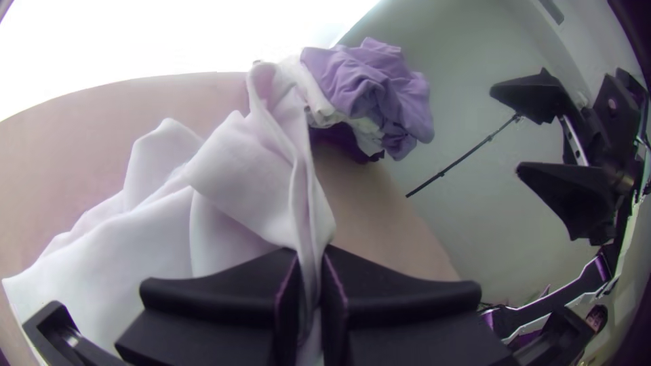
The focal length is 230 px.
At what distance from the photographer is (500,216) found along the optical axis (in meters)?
1.047

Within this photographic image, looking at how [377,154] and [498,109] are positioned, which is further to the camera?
[498,109]

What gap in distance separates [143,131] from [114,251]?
0.141 m

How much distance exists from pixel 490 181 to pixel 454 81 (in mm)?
670

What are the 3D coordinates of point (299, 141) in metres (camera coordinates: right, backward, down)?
(-0.005, -0.124, -0.025)

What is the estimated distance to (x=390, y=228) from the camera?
16.01 inches

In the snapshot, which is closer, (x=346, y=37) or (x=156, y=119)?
(x=156, y=119)

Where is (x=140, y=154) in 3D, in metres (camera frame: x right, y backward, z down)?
(-0.132, -0.148, -0.026)

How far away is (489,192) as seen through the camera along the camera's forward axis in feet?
3.523

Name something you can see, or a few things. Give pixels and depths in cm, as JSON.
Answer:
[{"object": "t-shirt", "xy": [237, 170], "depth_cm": 11.0}]

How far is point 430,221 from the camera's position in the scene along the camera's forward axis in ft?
4.461

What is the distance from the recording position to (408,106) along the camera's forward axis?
1.134 feet

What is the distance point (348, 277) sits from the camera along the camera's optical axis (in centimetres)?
5.9

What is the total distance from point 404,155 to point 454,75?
4.203 ft

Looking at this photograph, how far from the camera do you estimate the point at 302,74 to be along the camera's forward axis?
30.0cm

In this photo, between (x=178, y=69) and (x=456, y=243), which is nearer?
(x=178, y=69)

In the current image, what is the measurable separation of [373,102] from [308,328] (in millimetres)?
295

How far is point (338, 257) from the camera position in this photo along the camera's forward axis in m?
0.081
